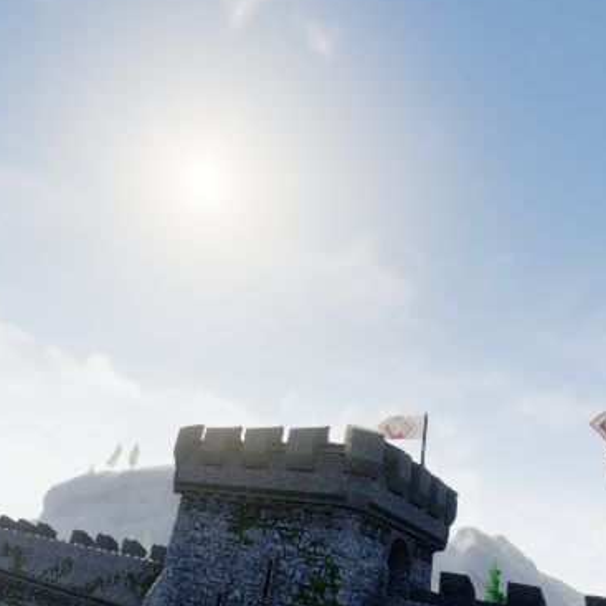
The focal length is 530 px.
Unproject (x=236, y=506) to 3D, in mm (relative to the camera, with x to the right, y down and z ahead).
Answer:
(-3155, 9632, 23721)

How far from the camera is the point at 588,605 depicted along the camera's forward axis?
21289 millimetres

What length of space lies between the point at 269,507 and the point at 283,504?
0.62m

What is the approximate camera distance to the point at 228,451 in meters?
25.2

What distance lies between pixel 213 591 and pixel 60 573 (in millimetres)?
15023

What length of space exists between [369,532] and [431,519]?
6.35m

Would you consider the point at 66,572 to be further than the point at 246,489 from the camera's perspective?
Yes

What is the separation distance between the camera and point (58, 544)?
106 ft

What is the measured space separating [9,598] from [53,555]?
514 centimetres

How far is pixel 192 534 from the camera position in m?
24.3

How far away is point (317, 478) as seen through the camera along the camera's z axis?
22.0 metres

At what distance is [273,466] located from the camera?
2341cm

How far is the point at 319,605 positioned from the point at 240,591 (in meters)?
3.92

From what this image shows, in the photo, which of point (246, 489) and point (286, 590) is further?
point (246, 489)

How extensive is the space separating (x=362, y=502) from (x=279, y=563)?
4.49m

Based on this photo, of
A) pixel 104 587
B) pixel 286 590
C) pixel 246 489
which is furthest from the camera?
pixel 104 587

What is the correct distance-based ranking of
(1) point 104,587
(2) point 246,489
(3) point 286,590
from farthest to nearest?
1. (1) point 104,587
2. (2) point 246,489
3. (3) point 286,590

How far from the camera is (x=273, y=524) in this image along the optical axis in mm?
22440

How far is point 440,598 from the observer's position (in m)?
23.4

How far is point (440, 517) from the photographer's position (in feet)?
88.1

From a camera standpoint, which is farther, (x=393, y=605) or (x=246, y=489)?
(x=246, y=489)

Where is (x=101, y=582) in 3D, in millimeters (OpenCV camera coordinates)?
(-11906, 16568, 29023)

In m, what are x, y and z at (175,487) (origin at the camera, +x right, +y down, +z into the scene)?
(-6.54, 9.57, 25.75)
